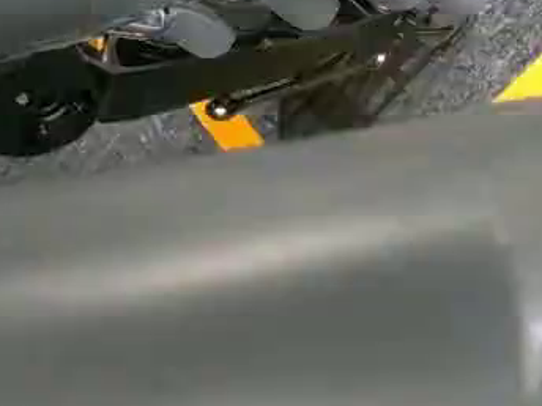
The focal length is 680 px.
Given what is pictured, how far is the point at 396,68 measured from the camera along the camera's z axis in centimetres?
64.2

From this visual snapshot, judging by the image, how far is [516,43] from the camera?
59.5cm

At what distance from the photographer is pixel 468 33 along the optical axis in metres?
0.61

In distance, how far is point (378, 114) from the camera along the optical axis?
25.52 inches
